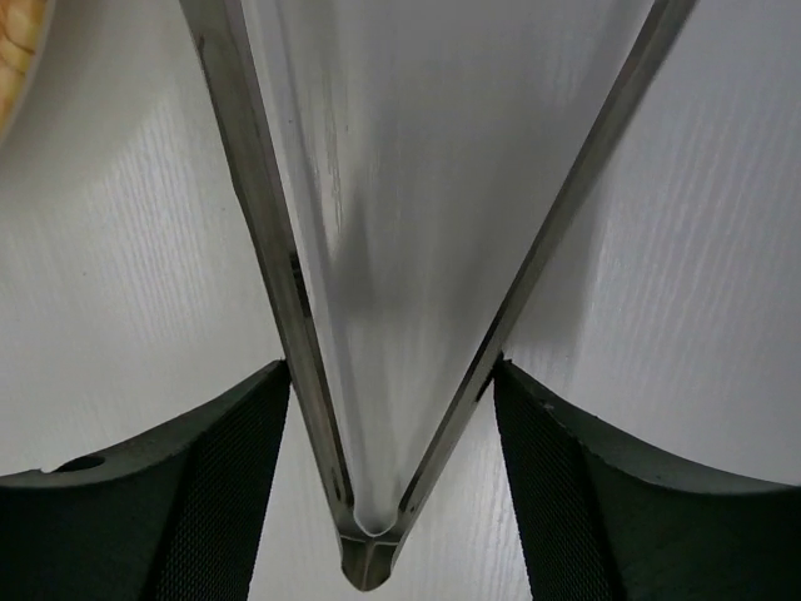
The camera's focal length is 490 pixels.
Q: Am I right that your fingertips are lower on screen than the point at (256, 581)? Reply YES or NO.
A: NO
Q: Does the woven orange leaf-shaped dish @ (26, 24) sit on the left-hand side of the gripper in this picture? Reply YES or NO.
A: YES
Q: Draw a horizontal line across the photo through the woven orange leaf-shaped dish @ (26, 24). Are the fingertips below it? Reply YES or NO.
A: YES
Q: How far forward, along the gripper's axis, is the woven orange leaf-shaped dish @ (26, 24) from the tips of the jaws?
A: approximately 3.2 cm
